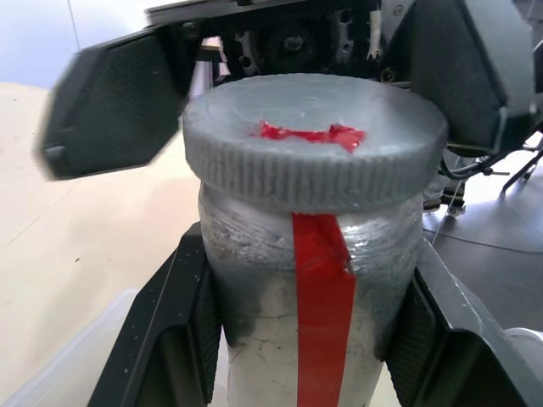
[request] Which of these is closer to the viewer: the jar at <319, 314> or the point at <318, 39>?
[reply] jar at <319, 314>
[request] How far does the point at <2, 268> sit from the jar at <319, 314>? Give it in mm. Roughly is fine. Leave out the unit.
[reply] 357
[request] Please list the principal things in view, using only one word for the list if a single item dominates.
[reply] Container
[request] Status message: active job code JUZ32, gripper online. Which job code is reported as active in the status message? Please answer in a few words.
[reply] Job code JUZ32
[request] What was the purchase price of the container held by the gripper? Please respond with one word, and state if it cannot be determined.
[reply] Unknown
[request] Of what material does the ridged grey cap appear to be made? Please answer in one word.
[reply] Plastic
